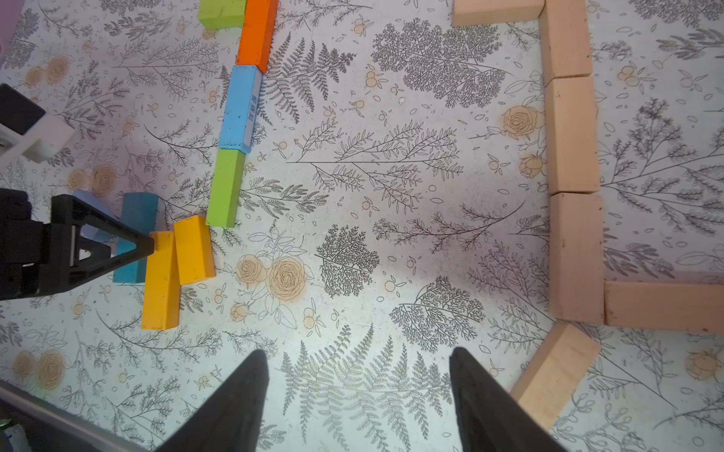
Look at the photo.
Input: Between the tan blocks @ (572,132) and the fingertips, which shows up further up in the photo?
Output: The tan blocks @ (572,132).
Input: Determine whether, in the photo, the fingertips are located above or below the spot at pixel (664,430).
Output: Above.
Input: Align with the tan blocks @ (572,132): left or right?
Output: Right!
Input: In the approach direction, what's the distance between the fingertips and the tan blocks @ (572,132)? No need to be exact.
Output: 15 cm.
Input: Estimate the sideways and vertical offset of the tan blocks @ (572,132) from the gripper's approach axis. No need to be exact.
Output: 17 cm right; 6 cm up.
